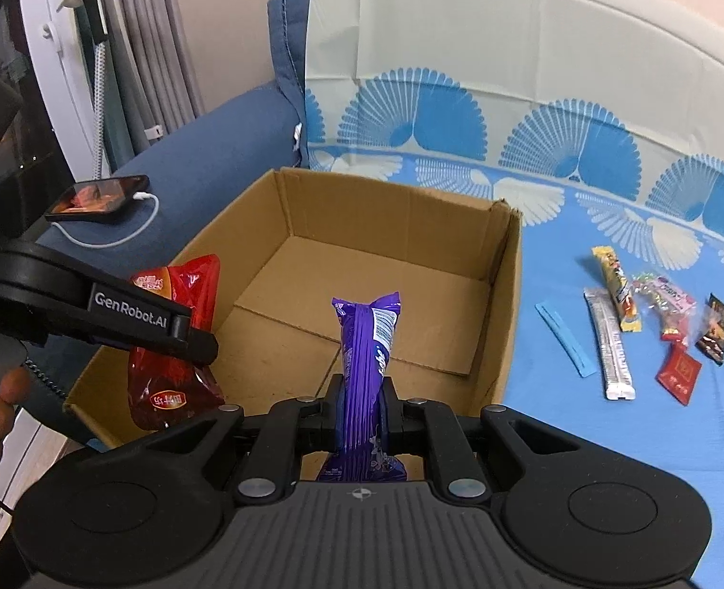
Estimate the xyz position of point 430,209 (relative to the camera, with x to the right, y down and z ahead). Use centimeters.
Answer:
(6.9, -8.6, 34.8)

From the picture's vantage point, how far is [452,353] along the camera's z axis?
12.63 inches

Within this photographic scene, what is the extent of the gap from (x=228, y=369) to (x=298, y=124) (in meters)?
0.454

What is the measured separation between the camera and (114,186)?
33.1 cm

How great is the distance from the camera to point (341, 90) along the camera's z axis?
552mm

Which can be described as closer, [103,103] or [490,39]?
[490,39]

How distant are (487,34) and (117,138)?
811 mm

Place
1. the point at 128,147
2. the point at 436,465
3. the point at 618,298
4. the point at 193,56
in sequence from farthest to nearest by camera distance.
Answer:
1. the point at 193,56
2. the point at 128,147
3. the point at 618,298
4. the point at 436,465

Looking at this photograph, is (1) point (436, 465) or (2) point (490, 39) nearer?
(1) point (436, 465)

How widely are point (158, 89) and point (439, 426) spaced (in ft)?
3.312

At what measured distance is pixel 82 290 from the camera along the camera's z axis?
90 mm

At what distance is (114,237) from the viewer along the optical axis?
30.3cm

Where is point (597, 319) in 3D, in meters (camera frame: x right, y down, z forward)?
(0.274, 0.028, 0.350)

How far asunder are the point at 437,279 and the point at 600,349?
0.206 metres

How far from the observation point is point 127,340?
0.107 meters

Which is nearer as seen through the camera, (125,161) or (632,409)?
(632,409)

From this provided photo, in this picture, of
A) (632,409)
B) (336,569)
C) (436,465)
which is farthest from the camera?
(632,409)

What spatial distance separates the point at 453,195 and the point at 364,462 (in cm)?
28.6

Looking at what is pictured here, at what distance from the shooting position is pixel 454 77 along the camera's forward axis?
0.492 metres

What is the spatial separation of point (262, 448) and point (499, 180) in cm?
59.7

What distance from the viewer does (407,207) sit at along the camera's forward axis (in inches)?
14.12

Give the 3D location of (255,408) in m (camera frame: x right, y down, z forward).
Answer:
(-0.095, 0.100, 0.296)

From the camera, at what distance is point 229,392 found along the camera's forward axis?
307 millimetres
